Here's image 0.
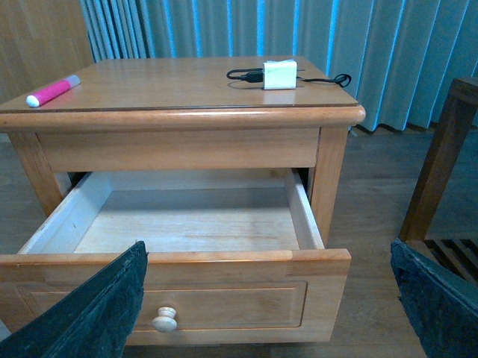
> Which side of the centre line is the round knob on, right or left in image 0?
Left.
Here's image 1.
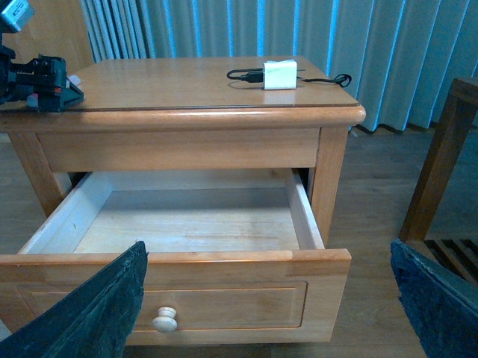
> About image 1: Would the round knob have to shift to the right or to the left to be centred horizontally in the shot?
Right.
